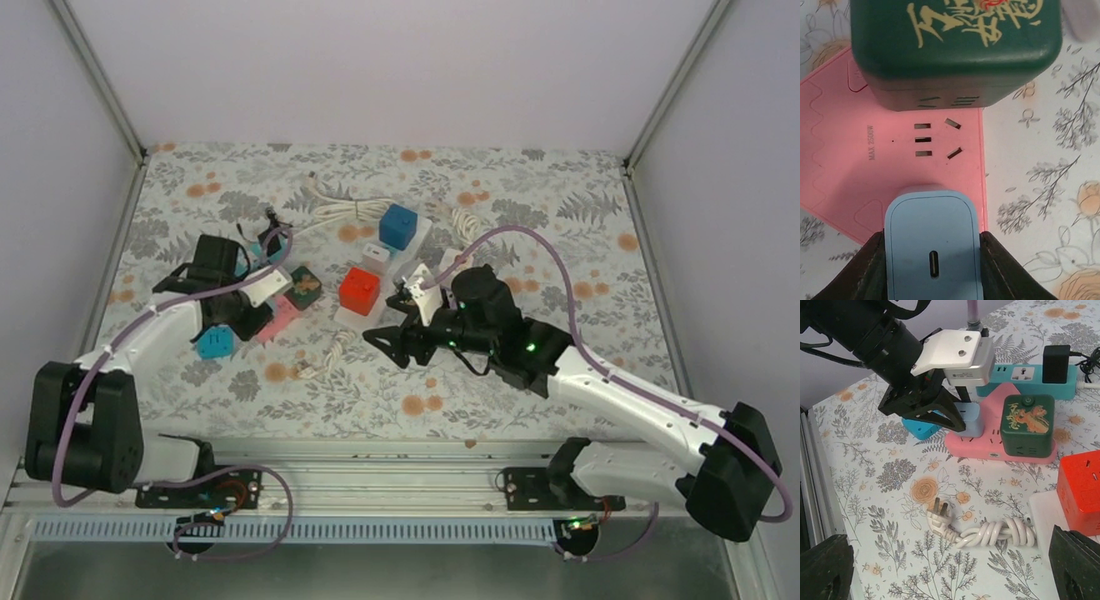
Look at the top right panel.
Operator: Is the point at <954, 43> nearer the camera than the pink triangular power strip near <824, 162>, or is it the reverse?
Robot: the point at <954, 43>
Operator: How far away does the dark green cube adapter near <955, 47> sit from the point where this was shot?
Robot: 6.8 cm
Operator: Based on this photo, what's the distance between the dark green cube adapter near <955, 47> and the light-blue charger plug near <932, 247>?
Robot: 5.6 cm
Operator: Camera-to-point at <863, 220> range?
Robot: 11.8 cm
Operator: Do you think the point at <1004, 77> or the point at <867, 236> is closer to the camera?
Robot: the point at <1004, 77>
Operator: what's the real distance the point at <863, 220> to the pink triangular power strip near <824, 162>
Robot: 3.1 cm
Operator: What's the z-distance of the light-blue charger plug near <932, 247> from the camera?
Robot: 7.9 cm
